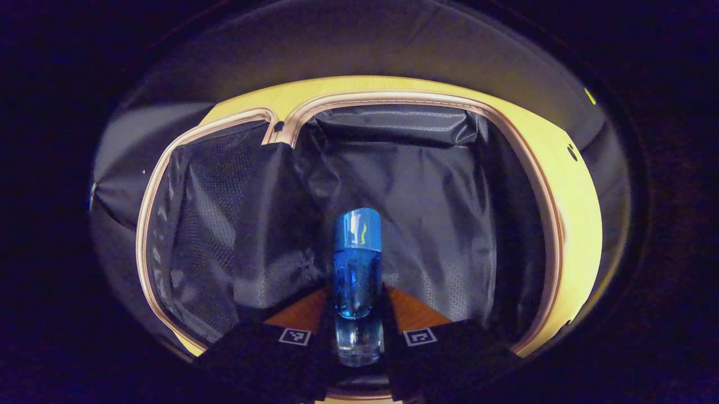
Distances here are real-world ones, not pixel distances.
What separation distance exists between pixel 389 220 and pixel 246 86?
16.28 inches

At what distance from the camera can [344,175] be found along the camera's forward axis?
18.5 centimetres

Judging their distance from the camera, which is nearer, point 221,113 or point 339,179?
point 339,179

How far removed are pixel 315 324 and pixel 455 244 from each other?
0.504 feet

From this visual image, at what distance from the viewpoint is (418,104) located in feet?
0.514

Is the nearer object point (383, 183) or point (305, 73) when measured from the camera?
point (383, 183)

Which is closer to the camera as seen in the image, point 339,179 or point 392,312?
point 392,312

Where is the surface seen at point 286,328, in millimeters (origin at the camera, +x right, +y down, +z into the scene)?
(-38, 73, 68)

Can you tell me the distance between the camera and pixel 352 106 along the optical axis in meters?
0.161

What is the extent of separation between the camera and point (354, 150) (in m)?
0.196

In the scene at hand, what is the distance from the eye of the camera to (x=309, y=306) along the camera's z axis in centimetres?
10.0

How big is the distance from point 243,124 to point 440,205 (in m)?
0.275

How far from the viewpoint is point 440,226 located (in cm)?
16.9

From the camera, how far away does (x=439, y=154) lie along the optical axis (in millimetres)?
193

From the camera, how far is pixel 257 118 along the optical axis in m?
0.183

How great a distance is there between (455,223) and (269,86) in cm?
43.8

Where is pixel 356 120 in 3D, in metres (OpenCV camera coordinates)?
(-0.001, -0.101, 0.170)
